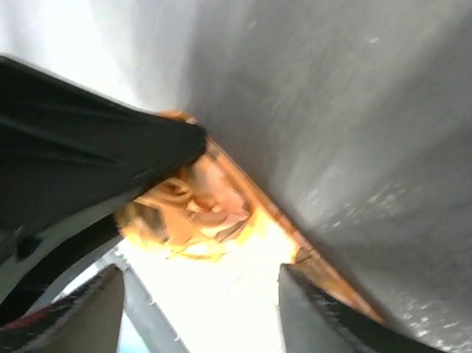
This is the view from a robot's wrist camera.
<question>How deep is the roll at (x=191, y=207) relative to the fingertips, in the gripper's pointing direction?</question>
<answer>2.1 cm</answer>
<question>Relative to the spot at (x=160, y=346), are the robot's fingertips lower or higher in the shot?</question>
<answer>higher</answer>
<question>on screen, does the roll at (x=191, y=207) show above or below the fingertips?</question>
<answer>above</answer>
